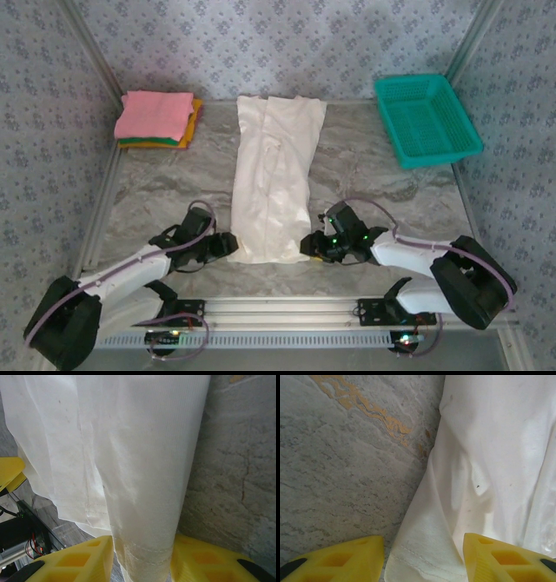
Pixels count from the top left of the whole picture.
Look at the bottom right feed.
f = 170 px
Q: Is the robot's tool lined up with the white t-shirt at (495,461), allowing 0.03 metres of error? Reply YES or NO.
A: NO
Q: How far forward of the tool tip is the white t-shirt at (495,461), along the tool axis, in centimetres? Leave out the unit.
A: 4.6
